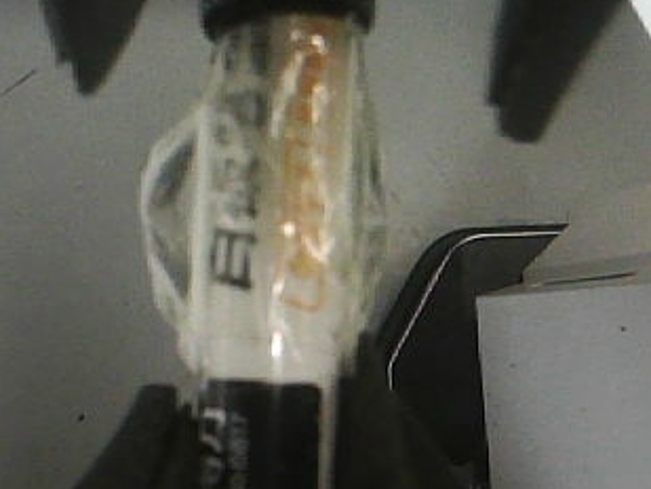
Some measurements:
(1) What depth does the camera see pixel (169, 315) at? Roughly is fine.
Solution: It's about 12 centimeters away.
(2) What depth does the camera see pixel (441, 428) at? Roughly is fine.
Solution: It's about 94 centimeters away.
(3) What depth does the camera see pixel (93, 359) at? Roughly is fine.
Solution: It's about 107 centimeters away.
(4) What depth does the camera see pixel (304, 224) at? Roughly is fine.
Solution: It's about 11 centimeters away.
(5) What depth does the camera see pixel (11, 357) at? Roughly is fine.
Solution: It's about 107 centimeters away.
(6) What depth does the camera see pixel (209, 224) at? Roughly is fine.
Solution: It's about 11 centimeters away.
